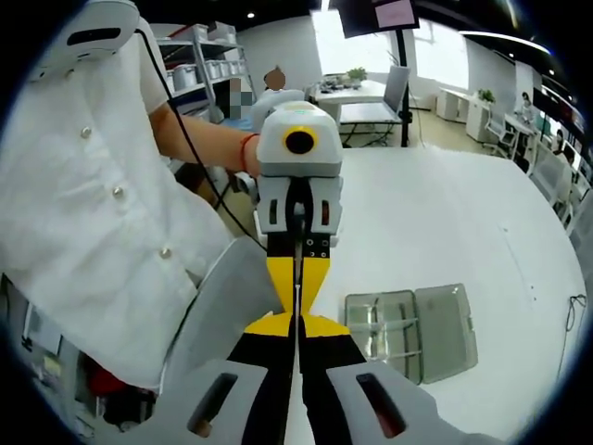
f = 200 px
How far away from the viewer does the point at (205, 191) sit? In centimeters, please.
156.3
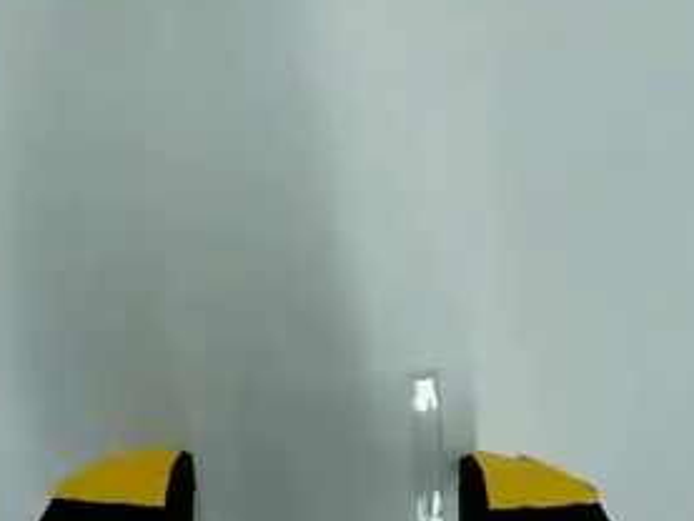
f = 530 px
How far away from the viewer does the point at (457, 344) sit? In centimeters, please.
12.7
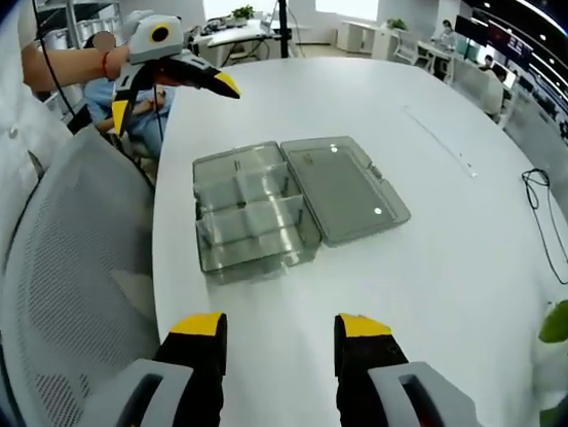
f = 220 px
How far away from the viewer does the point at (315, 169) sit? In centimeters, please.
27.4
